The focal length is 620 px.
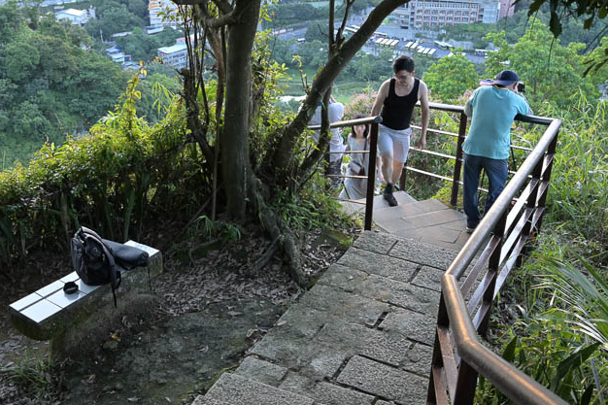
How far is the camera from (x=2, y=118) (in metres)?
11.6

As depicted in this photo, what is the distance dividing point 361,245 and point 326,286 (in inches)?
31.9

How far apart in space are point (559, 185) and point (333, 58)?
2.54 m

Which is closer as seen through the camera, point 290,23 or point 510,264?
point 510,264

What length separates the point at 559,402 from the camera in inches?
53.7

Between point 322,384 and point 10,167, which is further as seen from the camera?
point 10,167

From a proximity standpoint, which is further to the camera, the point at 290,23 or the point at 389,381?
the point at 290,23

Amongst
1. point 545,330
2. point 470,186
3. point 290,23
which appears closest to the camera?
point 545,330

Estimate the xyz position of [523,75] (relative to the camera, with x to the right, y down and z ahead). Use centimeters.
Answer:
(647, -372, 1889)

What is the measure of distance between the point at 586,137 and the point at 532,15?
421 cm

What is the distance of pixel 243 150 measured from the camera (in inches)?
213

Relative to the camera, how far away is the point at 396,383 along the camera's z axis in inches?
144

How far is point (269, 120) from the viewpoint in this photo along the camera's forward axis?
596cm

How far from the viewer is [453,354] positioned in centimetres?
227

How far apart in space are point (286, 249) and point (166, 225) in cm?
120

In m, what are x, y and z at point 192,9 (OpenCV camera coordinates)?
(-0.93, -1.61, 5.23)

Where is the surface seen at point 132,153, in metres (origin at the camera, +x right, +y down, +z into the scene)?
(-1.47, -0.41, 5.26)

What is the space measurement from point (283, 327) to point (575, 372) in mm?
1848

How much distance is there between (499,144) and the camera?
5.60 m

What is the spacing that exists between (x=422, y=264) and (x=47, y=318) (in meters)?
2.93

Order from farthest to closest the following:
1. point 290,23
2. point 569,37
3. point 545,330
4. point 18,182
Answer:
point 569,37 → point 290,23 → point 18,182 → point 545,330

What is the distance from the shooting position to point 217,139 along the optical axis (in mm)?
5498

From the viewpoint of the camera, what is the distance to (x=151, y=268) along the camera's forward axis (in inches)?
177
